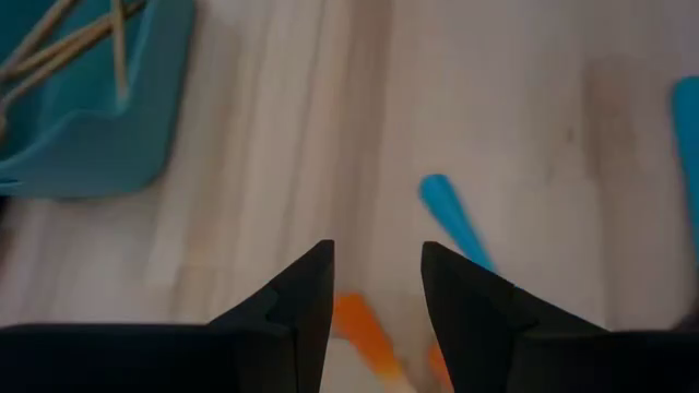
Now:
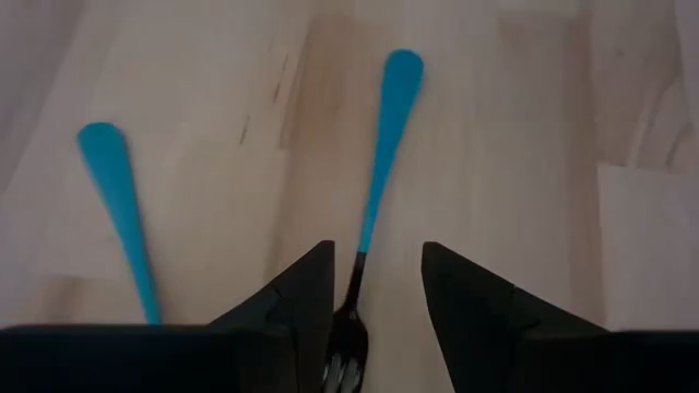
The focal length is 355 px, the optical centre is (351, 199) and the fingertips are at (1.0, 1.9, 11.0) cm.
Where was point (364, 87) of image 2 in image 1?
[656, 119]
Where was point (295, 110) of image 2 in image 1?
[592, 147]
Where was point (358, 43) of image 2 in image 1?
[636, 79]
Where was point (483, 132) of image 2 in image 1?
out of view
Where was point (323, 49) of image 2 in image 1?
[602, 90]
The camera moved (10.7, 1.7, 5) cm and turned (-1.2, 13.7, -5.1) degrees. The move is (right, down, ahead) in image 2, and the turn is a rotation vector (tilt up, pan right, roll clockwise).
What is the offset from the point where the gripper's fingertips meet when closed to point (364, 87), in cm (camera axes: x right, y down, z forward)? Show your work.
Match in image 1: (656, 119)
Lens distortion: small
With the camera's turn undone = (656, 119) rotated by (1.2, -13.7, 5.1) degrees = (537, 144)
Disparity in x = 537 - 364 = 173 px
Pixels from centre = 537 - 351 = 186 px
Depth = (focal length * move right - pixels from centre * move ahead) / disparity = (355 * 10.7 - 186 * 5) / 173 = (3798.5 - 930) / 173 = 2868.5 / 173 = 16.6 cm
Right of the camera = (x - centre x) * depth / focal length = (364 - 351) * 16.6 / 355 = 0.6 cm
Down from the camera = (y - centre y) * depth / focal length = (87 - 199) * 16.6 / 355 = -5.2 cm
From the fingertips = (right, down, depth) - fingertips = (0.6, -5.2, 16.6) - (1.0, 1.9, 11.0) = (-0.4, -7.1, 5.6) cm
Would closing now pinch that exact spot? no
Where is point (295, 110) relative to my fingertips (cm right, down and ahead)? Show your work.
Match in image 1: (592, 147)
Lens distortion: small
With the camera's turn undone = (592, 147) rotated by (1.2, -13.7, 5.1) degrees = (487, 162)
Disparity in x = 487 - 295 = 192 px
Pixels from centre = 487 - 351 = 136 px
Depth = (focal length * move right - pixels from centre * move ahead) / disparity = (355 * 10.7 - 136 * 5) / 192 = (3798.5 - 680) / 192 = 3118.5 / 192 = 16.2 cm
Right of the camera = (x - centre x) * depth / focal length = (295 - 351) * 16.2 / 355 = -2.6 cm
Down from the camera = (y - centre y) * depth / focal length = (110 - 199) * 16.2 / 355 = -4.1 cm
From the fingertips = (right, down, depth) - fingertips = (-2.6, -4.1, 16.2) - (1.0, 1.9, 11.0) = (-3.6, -6.0, 5.2) cm
Would closing now pinch that exact spot? no
